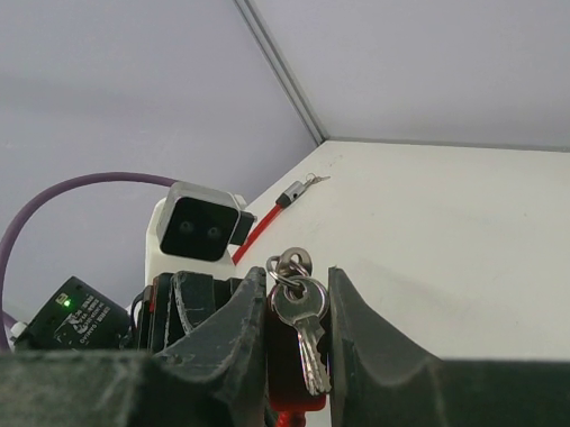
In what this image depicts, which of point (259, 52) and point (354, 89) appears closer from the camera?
point (354, 89)

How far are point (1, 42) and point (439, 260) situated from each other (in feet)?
2.558

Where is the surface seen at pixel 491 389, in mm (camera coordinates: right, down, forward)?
(16, 13, 32)

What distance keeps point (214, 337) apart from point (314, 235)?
610mm

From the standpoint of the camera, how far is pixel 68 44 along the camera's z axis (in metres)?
0.800

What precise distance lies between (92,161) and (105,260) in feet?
0.647

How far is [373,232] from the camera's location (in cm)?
61.5

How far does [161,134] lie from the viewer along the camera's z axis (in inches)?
35.52

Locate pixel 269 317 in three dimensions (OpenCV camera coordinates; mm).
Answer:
(-4, 29, 121)

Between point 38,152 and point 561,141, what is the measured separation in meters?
0.848

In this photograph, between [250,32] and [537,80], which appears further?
[250,32]

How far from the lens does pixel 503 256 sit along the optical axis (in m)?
0.453

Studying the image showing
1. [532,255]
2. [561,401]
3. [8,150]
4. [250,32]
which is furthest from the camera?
[250,32]

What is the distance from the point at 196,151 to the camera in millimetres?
940

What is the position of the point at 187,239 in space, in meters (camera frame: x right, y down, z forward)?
(-0.060, 0.016, 0.271)

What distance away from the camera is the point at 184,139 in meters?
0.926

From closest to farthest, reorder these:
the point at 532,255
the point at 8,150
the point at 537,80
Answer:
the point at 532,255
the point at 537,80
the point at 8,150

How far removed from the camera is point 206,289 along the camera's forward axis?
244 millimetres

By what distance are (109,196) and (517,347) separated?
2.503 ft

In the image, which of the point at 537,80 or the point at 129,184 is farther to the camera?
the point at 129,184

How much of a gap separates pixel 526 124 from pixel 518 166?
7.6 cm

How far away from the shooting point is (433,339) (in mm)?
415

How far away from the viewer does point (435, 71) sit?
0.659 meters
